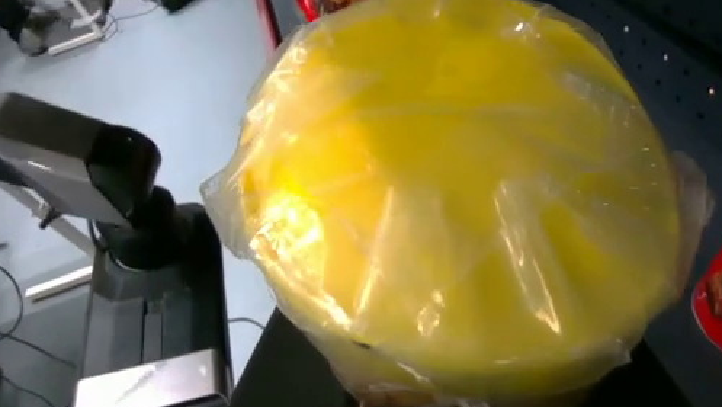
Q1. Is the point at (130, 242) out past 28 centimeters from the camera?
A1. Yes.

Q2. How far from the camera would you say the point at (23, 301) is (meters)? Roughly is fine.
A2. 1.64 meters.

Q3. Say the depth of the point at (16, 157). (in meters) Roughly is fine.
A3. 0.41 meters.

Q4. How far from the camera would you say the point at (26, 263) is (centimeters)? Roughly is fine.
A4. 175 centimeters.

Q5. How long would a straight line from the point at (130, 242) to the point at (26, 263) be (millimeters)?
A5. 1542 millimeters.

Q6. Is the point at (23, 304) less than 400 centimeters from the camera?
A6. Yes.

